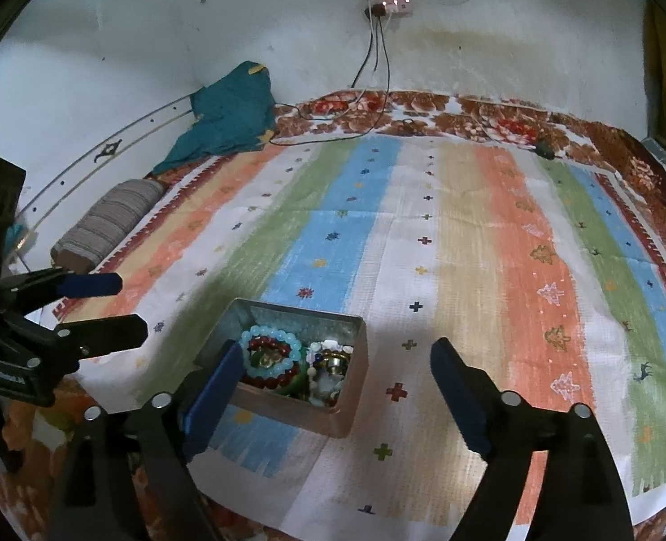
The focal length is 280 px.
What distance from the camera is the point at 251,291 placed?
367mm

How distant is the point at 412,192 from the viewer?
48.4cm

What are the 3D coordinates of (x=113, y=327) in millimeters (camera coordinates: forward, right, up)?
(102, -108, -28)

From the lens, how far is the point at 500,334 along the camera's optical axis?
0.261 meters

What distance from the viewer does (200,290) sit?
0.380m

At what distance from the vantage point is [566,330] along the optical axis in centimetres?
24.0

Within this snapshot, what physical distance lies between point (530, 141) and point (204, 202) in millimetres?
943

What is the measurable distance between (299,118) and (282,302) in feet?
2.756

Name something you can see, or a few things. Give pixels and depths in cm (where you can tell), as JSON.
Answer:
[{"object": "striped roll", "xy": [111, 223], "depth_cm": 56.6}, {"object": "box", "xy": [349, 407]}]

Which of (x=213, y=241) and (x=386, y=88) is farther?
(x=386, y=88)

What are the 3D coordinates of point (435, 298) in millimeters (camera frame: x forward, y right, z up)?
(312, 122, -33)

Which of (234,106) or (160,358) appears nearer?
(160,358)

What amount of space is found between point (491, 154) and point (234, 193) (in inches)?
25.50

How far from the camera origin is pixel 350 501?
0.157 meters

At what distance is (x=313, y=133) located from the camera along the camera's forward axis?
0.832 meters

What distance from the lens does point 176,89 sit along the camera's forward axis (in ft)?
3.116

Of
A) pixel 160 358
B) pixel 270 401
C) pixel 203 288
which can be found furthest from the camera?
pixel 203 288

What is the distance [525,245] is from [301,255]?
34.7cm
